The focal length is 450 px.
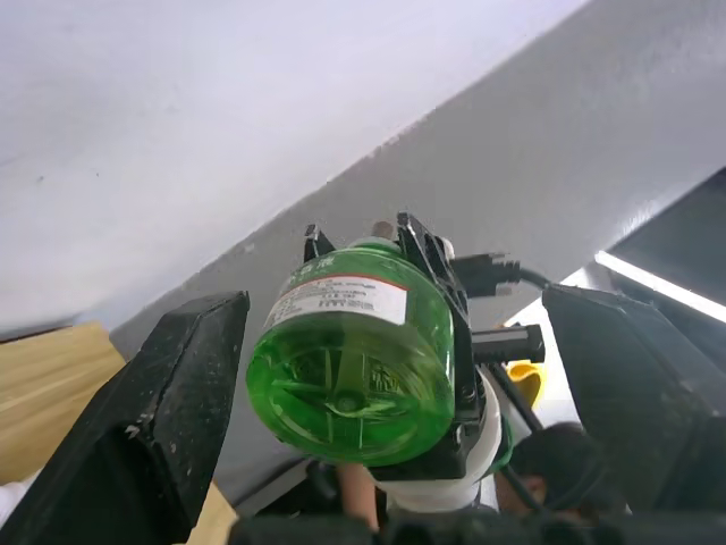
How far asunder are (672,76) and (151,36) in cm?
75.2

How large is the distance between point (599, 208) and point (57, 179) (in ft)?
2.440

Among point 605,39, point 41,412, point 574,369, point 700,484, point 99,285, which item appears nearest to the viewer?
point 700,484

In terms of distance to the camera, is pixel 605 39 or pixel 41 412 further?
pixel 605 39

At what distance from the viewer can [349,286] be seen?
0.313ft

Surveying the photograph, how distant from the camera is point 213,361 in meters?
0.082

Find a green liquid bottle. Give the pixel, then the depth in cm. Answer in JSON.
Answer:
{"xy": [353, 362], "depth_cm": 8.9}

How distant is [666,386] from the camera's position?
2.60 inches

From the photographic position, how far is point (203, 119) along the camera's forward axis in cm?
31.4

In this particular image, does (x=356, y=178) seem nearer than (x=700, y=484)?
No

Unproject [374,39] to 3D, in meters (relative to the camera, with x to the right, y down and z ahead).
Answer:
(0.010, -0.190, 0.371)

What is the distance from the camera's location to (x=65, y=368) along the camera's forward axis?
0.417 meters

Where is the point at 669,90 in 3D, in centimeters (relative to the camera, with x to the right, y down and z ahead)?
(47.0, -27.1, 67.8)

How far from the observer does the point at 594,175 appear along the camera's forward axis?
0.709 meters

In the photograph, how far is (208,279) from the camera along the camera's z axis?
2.158ft

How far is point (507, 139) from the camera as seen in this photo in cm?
65.9

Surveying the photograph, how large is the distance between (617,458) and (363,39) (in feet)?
1.183

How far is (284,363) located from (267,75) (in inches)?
11.11
